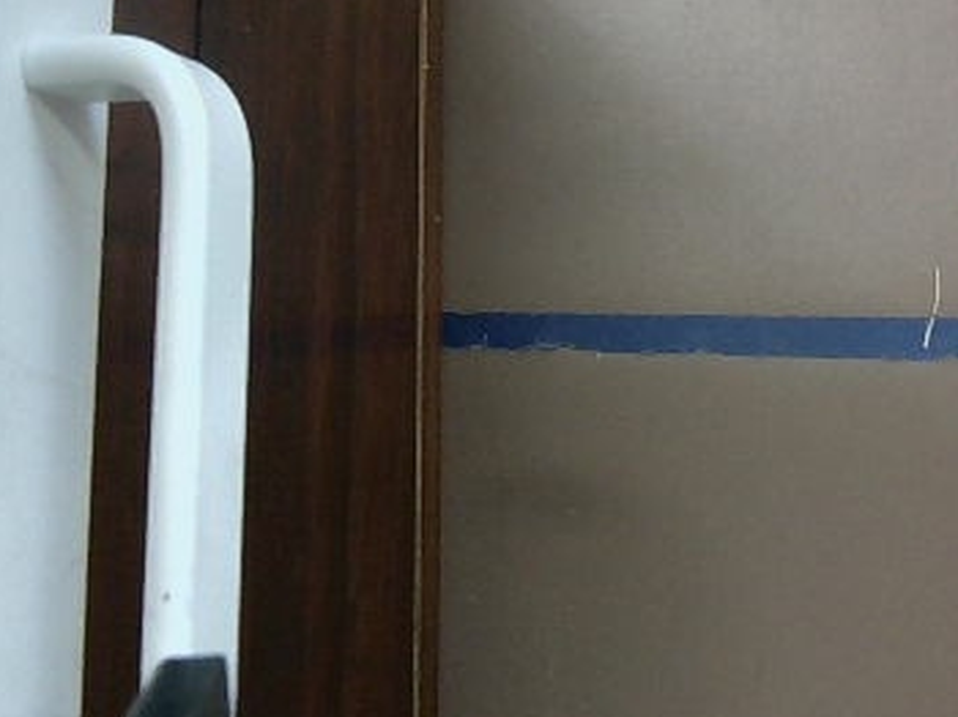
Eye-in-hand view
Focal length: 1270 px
> the handle at [50, 67] less than 6 inches from the end effector fingertips
Answer in JSON.
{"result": true}
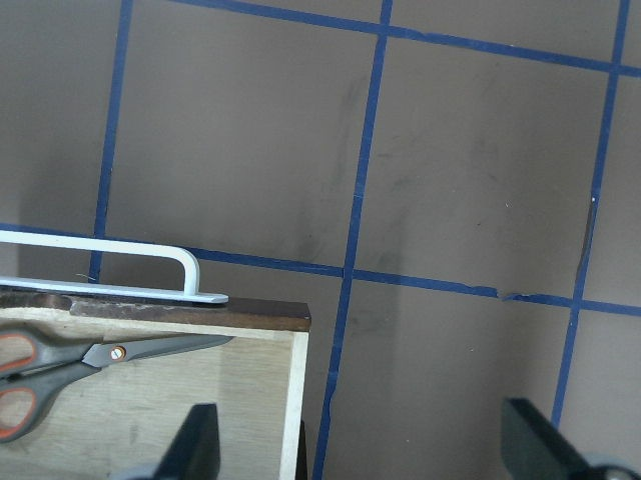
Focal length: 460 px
> the handle at [41, 387] less than 5 inches from the end effector fingertips
Answer in JSON.
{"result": false}
